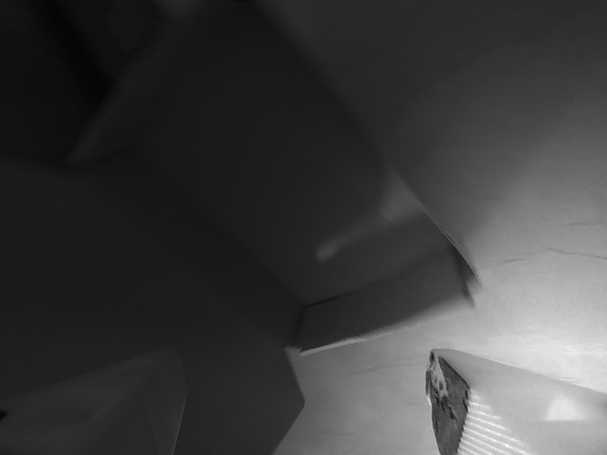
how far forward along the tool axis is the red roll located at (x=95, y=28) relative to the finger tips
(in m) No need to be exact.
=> about 0.29 m
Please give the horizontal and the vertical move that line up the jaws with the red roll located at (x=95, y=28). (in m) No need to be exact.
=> 0.18 m to the left, 0.09 m up
